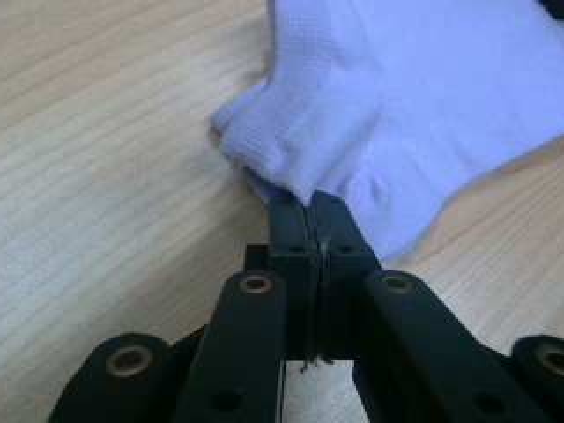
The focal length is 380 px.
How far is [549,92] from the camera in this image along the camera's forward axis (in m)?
0.153

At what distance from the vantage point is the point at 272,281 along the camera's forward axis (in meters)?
0.072

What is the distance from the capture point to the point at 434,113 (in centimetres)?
13.1

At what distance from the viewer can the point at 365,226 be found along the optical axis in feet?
0.348

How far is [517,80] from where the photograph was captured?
0.484 ft

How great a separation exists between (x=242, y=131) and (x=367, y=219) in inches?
1.64

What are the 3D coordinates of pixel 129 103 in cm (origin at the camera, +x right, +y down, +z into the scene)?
(-5.1, -3.6, 12.5)

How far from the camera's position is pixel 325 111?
0.340 feet

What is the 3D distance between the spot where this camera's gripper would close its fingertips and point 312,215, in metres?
0.018

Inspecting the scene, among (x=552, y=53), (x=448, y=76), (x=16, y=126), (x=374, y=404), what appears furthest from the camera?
(x=552, y=53)

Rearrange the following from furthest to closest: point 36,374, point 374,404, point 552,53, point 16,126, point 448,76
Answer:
1. point 552,53
2. point 448,76
3. point 16,126
4. point 36,374
5. point 374,404

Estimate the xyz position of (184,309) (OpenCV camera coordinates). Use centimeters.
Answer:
(-2.8, 2.8, 10.7)

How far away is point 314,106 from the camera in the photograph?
0.338 feet

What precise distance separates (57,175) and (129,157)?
2.1cm

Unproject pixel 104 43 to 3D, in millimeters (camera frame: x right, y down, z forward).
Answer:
(-62, -59, 131)

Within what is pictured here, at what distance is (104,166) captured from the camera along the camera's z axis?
0.380ft

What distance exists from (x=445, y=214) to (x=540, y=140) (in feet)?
0.157

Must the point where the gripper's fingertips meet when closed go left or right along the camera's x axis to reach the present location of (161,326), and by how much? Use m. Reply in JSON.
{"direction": "left", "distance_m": 0.039}

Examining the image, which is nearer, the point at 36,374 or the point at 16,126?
the point at 36,374

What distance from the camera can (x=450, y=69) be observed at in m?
0.141

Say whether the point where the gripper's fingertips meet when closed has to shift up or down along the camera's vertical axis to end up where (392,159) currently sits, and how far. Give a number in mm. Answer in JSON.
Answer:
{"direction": "up", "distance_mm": 18}

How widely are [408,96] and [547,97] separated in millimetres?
64

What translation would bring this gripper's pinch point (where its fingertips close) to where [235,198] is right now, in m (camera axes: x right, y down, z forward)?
(-0.021, -0.006, 0.010)

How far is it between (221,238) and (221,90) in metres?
0.054

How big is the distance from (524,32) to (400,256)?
118 millimetres

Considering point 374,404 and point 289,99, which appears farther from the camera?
point 289,99

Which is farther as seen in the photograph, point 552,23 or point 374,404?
point 552,23
